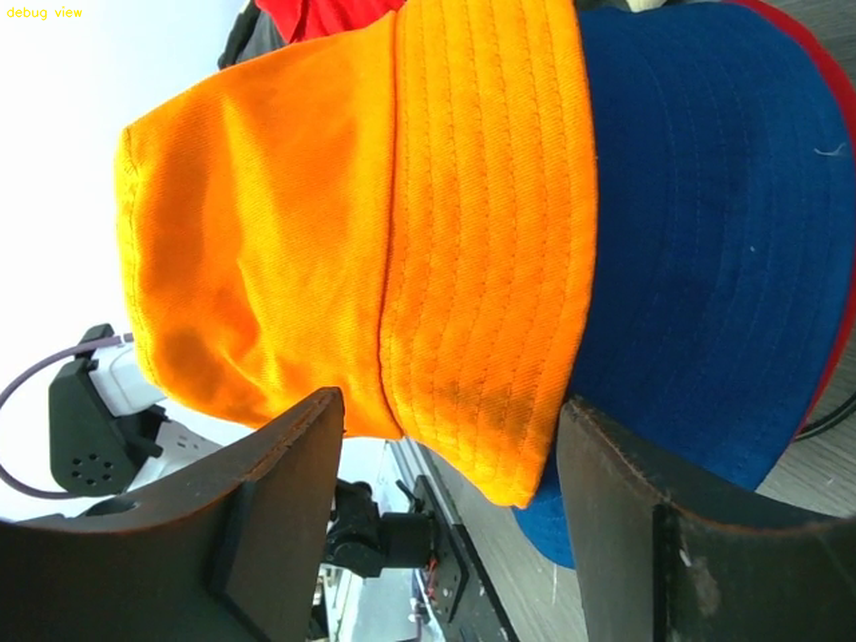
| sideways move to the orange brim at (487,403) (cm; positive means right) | +1.1 |
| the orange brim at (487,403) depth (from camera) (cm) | 15.3 |
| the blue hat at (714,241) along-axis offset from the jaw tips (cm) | 3.6 |
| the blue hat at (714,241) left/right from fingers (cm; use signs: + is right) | +7.3 |
